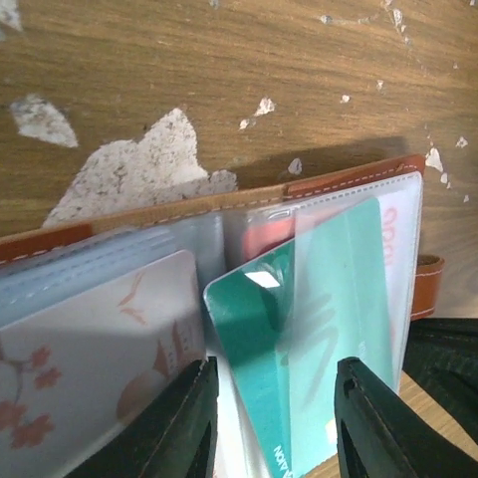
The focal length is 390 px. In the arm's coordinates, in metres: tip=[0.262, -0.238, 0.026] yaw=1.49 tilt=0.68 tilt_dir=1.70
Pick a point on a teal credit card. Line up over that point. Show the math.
Teal credit card: at (304, 308)
Where the gripper would land: (260, 371)
Gap right in the picture ~ 0.013 m
Gap up in the picture ~ 0.014 m
Picture right, in the arm's axes = (cos(yaw), sin(yaw)) = (cos(1.49), sin(1.49)) = (0.081, 0.997)
Picture up, in the arm's axes = (-sin(yaw), cos(yaw)) = (-0.997, 0.081)
Move = gap right * picture right + gap up * picture up = 0.013 * (0.081, 0.997) + 0.014 * (-0.997, 0.081) = (-0.013, 0.014) m
Target = tip + move = (0.262, -0.238) + (-0.013, 0.014) = (0.249, -0.224) m
Distance to move = sqrt((-0.013)**2 + 0.014**2) = 0.019 m
Already lined up (within 0.02 m)? 0.019 < 0.02, so yes
